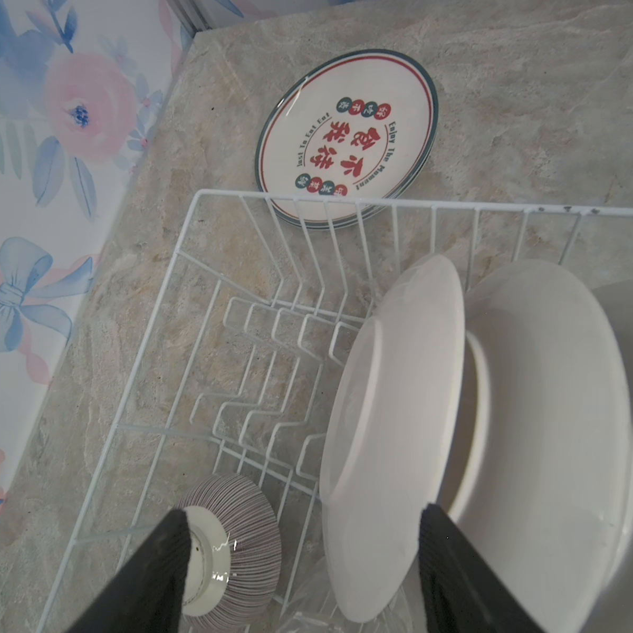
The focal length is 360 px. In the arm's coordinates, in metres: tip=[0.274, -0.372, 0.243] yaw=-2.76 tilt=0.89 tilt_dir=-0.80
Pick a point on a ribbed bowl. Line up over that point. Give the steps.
Ribbed bowl: at (242, 521)
Where the gripper would land: (364, 500)
Gap right in the picture ≈ -0.125 m
Gap up in the picture ≈ -0.026 m
Picture right, in the arm's axes = (cos(yaw), sin(yaw)) = (cos(-2.76), sin(-2.76)) = (-0.928, -0.372)
Picture up, in the arm's axes = (-sin(yaw), cos(yaw)) = (0.372, -0.928)
Move = gap right · picture right + gap up · picture up = -0.125 · (-0.928, -0.372) + (-0.026) · (0.372, -0.928) = (0.106, 0.071) m
Target = tip + move = (0.274, -0.372) + (0.106, 0.071) = (0.380, -0.301) m
Distance to move = √(0.106² + 0.071²) = 0.128 m
Already lined up (within 0.02 m)? 0.128 ≥ 0.02, so no
